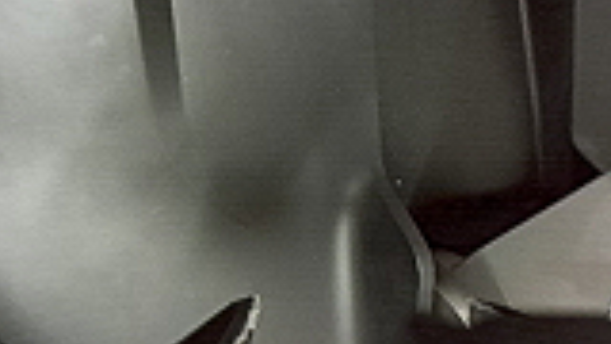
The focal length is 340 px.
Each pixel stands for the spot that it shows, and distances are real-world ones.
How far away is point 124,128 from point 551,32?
34.3 cm

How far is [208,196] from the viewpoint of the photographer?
0.192 metres

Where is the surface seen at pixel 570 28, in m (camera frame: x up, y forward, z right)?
(0.119, 0.286, 0.221)

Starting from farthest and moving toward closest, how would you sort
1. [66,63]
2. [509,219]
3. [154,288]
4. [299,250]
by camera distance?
[509,219]
[299,250]
[154,288]
[66,63]

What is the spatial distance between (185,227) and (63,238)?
58 millimetres

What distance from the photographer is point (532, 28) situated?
1.009ft

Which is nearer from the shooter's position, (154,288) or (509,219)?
(154,288)

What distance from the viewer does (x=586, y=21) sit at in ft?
0.950

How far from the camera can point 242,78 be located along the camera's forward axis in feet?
0.635

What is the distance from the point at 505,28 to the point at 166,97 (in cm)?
29.3

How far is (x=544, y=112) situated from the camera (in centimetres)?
30.8

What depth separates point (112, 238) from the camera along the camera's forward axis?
0.577ft

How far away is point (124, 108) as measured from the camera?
17.3 cm

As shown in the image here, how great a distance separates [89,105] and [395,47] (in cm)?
21.0

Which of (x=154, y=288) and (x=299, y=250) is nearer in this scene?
(x=154, y=288)

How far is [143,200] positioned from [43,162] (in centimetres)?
4.8

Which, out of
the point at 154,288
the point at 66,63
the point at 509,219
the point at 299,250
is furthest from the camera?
the point at 509,219

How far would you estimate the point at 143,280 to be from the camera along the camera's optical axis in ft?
0.598

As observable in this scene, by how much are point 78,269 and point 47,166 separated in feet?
0.176

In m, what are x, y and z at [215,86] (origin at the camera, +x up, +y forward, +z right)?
(0.047, 0.189, -0.050)

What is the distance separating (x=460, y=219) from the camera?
0.290 meters

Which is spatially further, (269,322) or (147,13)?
(269,322)

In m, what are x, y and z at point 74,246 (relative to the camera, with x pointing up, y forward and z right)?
(-0.038, 0.170, -0.117)
